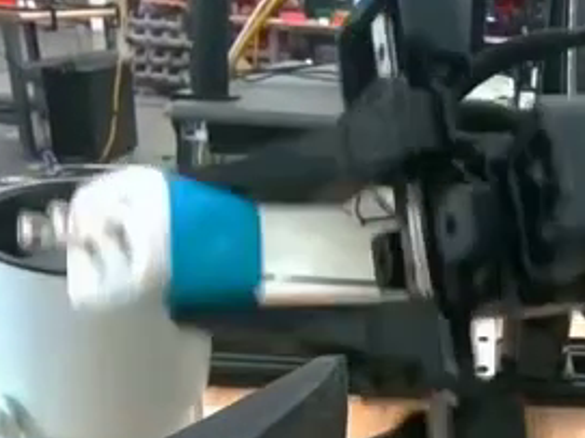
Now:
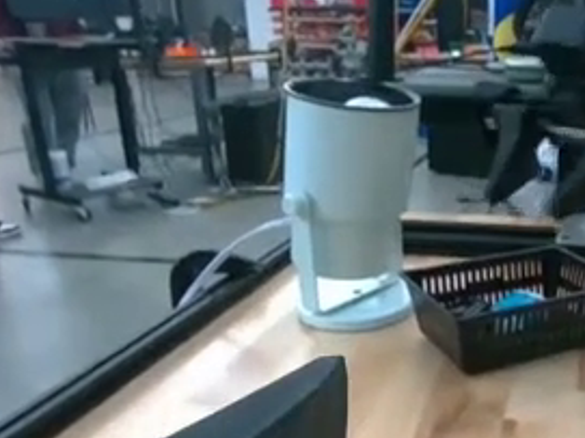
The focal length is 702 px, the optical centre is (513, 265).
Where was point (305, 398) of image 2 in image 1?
on the gripper
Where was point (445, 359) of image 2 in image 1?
out of view
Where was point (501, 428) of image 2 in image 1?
out of view
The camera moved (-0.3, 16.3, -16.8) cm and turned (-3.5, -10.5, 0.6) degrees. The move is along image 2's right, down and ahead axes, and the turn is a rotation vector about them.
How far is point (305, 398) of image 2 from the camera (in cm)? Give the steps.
Match in image 1: it moves with the camera, so can't triangulate
Depth ≈ 8.8 cm
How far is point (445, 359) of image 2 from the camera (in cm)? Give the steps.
Match in image 1: out of view, so can't triangulate
Depth ≈ 44.6 cm
